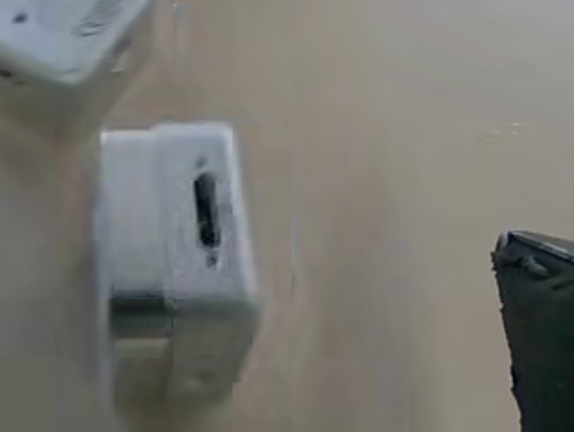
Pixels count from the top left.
Depth comparison of the spot at pixel column 360, row 427 and the spot at pixel column 74, row 13: the farther is the spot at pixel column 74, row 13.
The camera's distance to the spot at pixel column 72, row 156 comes out to 7 inches.
Looking through the camera, the spot at pixel column 200, row 285 is about 5 inches away.
In camera coordinates, the spot at pixel column 124, row 414 has a depth of 5 inches.
The camera depth at the spot at pixel column 37, row 178 is 6 inches.
